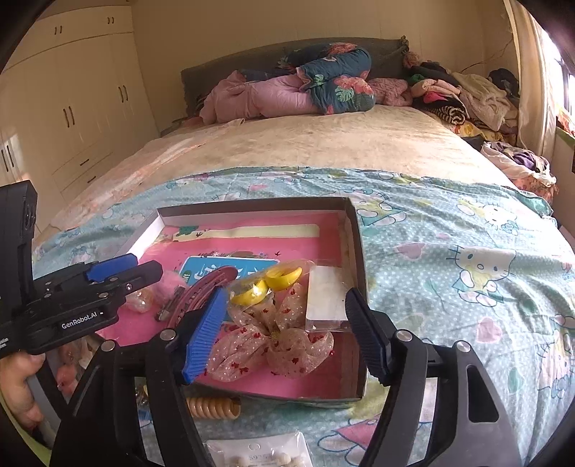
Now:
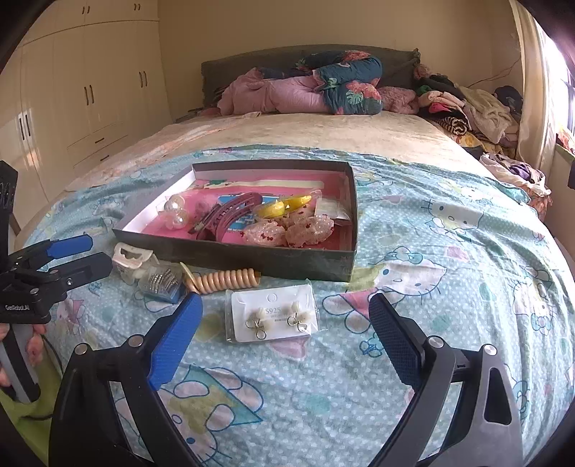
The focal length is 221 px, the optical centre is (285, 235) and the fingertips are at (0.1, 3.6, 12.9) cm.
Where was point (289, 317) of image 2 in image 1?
[277, 463]
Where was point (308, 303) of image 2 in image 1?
[299, 450]
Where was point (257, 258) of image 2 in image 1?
[230, 395]
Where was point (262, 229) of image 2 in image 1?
[235, 346]
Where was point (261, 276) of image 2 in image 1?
[241, 403]
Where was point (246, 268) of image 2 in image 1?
[221, 398]
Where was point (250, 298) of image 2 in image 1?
[229, 446]
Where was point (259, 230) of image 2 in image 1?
[230, 351]
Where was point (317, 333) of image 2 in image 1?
out of view
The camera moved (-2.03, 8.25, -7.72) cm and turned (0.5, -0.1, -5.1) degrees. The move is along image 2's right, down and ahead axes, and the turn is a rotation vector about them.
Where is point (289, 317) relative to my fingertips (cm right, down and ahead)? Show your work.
In image 1: (277, 463)
Lens distortion: too large to triangulate
Depth by eye: about 15.2 cm
Right of the camera: about 0.3 cm
Down from the camera: about 5.9 cm
Offset = (right, down, depth) - fingertips = (0.3, 5.9, 15.2) - (0.1, 3.6, 12.9) = (0.2, 2.3, 2.3) cm
Is that point where the fingertips would close? no
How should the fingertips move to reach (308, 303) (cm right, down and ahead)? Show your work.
In image 1: (299, 450)
Lens distortion: too large to triangulate
Depth by eye: about 15.7 cm
Right of the camera: about 1.7 cm
Down from the camera: about 5.0 cm
Offset = (right, down, depth) - fingertips = (1.7, 5.0, 15.7) - (0.1, 3.6, 12.9) = (1.6, 1.4, 2.8) cm
Is that point where the fingertips would close? no
